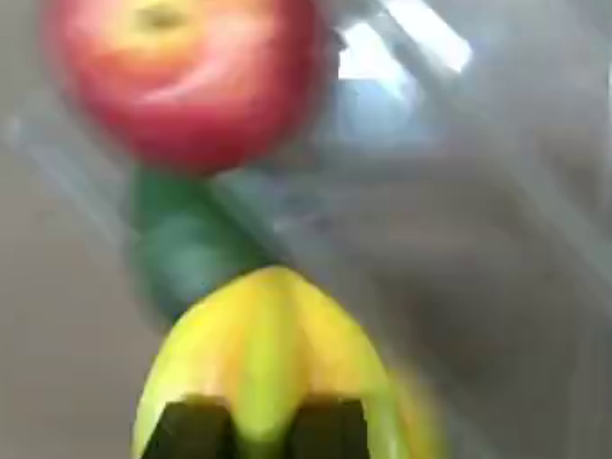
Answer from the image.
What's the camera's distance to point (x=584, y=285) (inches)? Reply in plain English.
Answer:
Point (x=584, y=285) sits about 12.8 inches away.
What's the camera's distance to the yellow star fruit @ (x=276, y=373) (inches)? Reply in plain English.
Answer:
The yellow star fruit @ (x=276, y=373) sits about 5.7 inches away.
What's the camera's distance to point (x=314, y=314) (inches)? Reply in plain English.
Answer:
Point (x=314, y=314) sits about 6.2 inches away.
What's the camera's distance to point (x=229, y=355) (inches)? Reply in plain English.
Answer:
Point (x=229, y=355) sits about 5.8 inches away.
